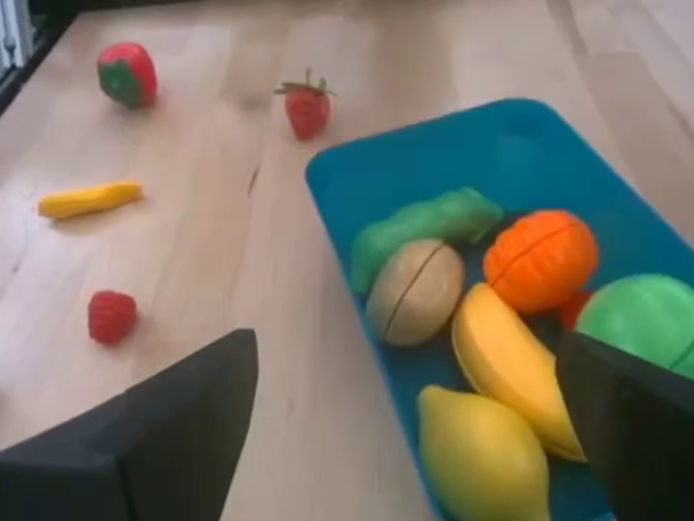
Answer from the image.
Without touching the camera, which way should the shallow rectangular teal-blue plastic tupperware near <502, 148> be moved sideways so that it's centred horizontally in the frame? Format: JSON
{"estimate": "left"}
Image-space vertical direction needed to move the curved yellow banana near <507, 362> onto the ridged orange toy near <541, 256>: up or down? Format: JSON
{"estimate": "up"}
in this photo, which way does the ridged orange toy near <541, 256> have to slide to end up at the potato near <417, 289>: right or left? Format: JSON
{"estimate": "left"}
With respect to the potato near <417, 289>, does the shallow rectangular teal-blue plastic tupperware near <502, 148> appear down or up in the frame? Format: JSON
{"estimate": "up"}
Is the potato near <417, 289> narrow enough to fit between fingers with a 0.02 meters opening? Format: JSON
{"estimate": false}
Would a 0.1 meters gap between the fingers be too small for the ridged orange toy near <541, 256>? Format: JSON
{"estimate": false}
